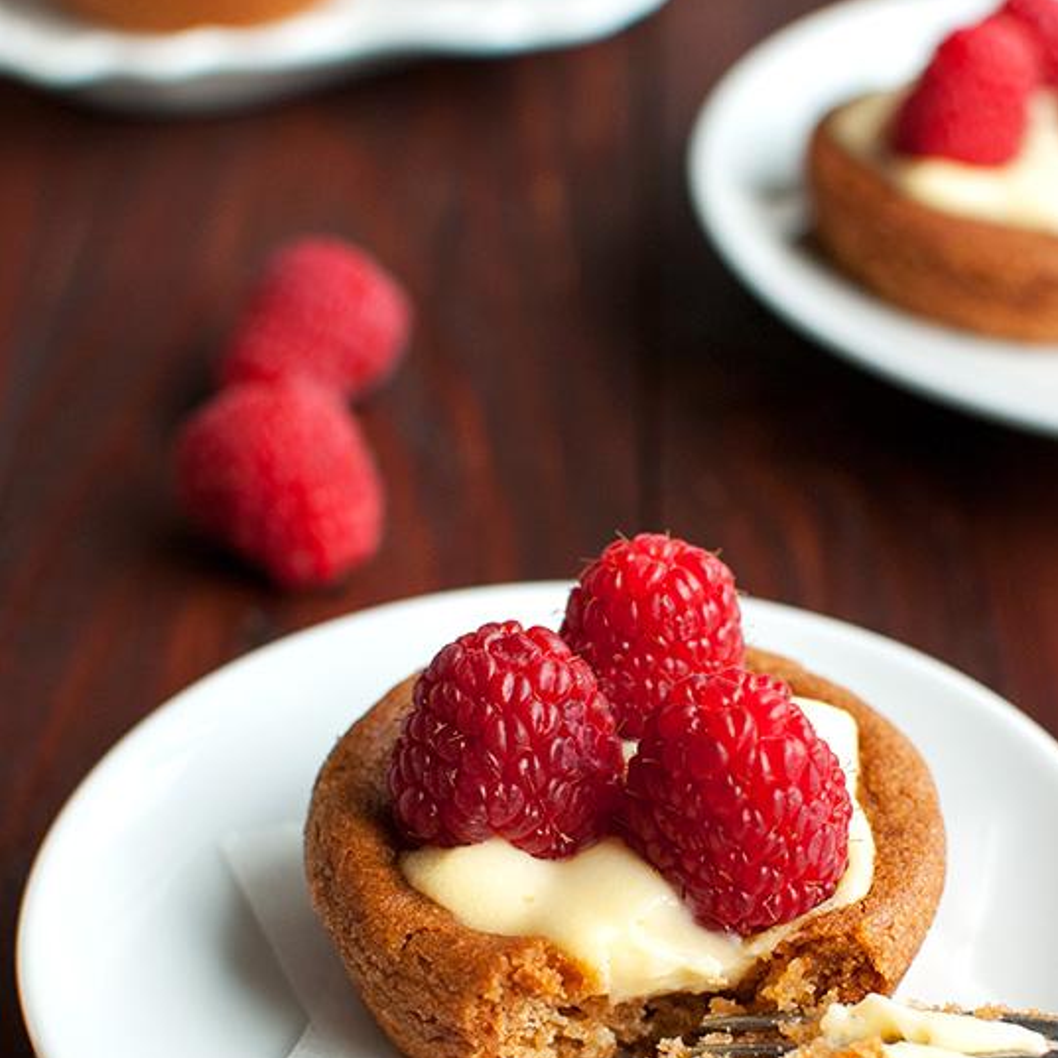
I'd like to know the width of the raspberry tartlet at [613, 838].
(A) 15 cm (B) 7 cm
B

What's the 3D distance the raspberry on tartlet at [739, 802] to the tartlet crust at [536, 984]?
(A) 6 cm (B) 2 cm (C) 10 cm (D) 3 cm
D

